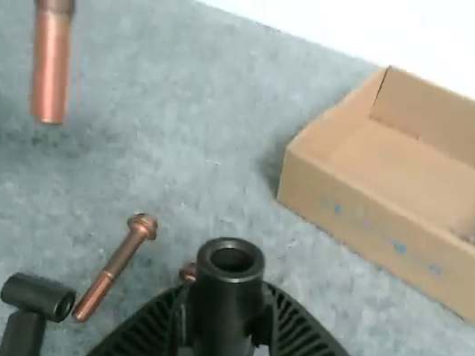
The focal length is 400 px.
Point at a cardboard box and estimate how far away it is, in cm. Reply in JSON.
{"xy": [407, 171], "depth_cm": 33.3}
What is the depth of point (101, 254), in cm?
25.6
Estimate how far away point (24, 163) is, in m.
0.300
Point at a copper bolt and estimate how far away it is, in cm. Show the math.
Position in the image: (143, 225)
Endpoints: (87, 318), (149, 216)
Size in pixels = √((149 − 87)² + (318 − 216)²) = 119 px
True size ≈ 7.2 cm
Depth = focal length × true size ÷ size in pixels = 400 × 7.2 ÷ 119 = 24.2 cm
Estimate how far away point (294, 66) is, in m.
0.428
